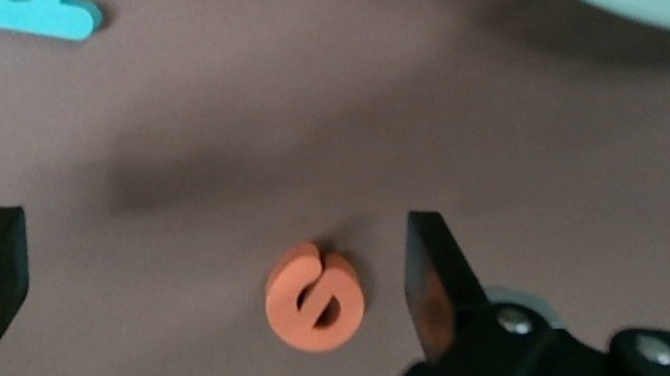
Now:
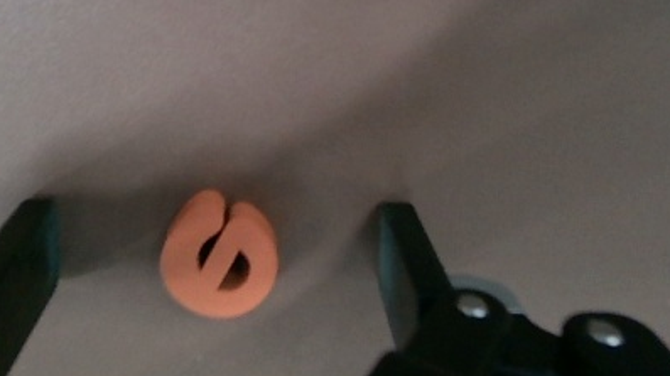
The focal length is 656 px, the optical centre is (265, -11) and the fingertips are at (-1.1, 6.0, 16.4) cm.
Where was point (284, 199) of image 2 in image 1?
[368, 252]
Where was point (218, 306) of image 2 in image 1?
[313, 341]
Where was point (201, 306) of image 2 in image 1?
[299, 341]
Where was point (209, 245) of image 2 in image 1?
[307, 290]
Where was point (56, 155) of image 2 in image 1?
[177, 210]
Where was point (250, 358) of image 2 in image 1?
out of view
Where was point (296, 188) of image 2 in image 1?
[377, 242]
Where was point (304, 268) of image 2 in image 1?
[385, 310]
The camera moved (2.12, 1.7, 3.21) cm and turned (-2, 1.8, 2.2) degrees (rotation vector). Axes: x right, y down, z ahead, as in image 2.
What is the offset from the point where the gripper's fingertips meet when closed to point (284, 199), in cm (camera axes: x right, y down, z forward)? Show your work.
Same point in image 1: (368, 252)
Lens distortion: small
Without the rotation = (368, 252) rotated by (2, -1.8, -2.2) degrees = (355, 221)
Shift in x = 355 - 284 = 71 px
Pixels from centre = 355 - 265 = 90 px
Depth = (focal length × move right - pixels from centre × move ahead) / shift = (656 × 2.12 - 90 × 3.21) / 71 = (1390.72 - 288.9) / 71 = 1101.82 / 71 = 15.5 cm
Right of the camera = (x - centre x) × depth / focal length = (284 - 265) × 15.5 / 656 = 0.4 cm
Down from the camera = (y - centre y) × depth / focal length = (199 - (-11)) × 15.5 / 656 = 5.0 cm
From the fingertips = (right, down, depth) - fingertips = (0.4, 5.0, 15.5) - (-1.1, 6.0, 16.4) = (1.5, -1.0, -0.9) cm
Between the fingers? maybe
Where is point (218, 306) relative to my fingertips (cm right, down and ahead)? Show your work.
Same point in image 1: (313, 341)
Lens distortion: small
Without the rotation = (313, 341) rotated by (2, -1.8, -2.2) degrees = (304, 310)
Shift in x = 304 - 218 = 86 px
Pixels from centre = 304 - 265 = 39 px
Depth = (focal length × move right - pixels from centre × move ahead) / shift = (656 × 2.12 - 39 × 3.21) / 86 = (1390.72 - 125.19) / 86 = 1265.53 / 86 = 14.7 cm
Right of the camera = (x - centre x) × depth / focal length = (218 - 265) × 14.7 / 656 = -1.1 cm
Down from the camera = (y - centre y) × depth / focal length = (306 - (-11)) × 14.7 / 656 = 7.1 cm
From the fingertips = (right, down, depth) - fingertips = (-1.1, 7.1, 14.7) - (-1.1, 6.0, 16.4) = (0.0, 1.1, -1.7) cm
Between the fingers? yes
